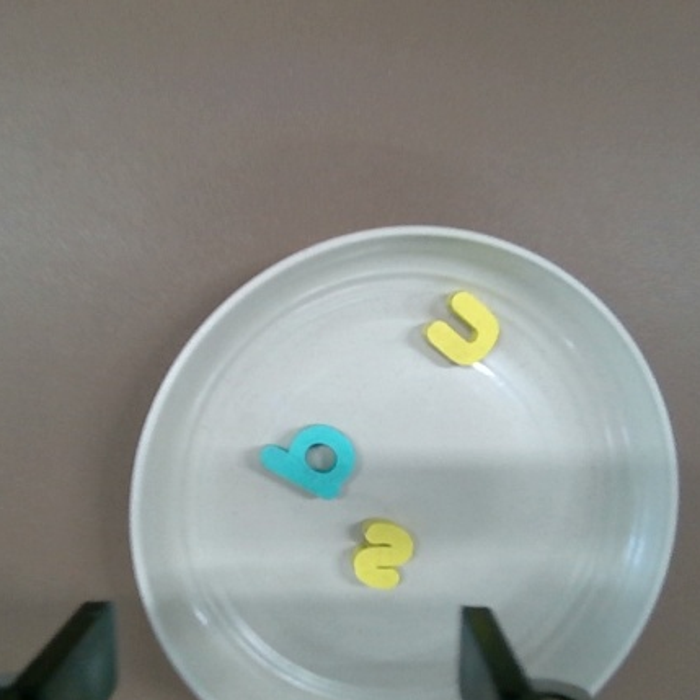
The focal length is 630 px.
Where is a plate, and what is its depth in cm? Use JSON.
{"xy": [522, 464], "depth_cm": 24.6}
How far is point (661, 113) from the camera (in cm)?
25.2
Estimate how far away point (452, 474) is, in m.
0.243
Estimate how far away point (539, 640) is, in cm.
24.8
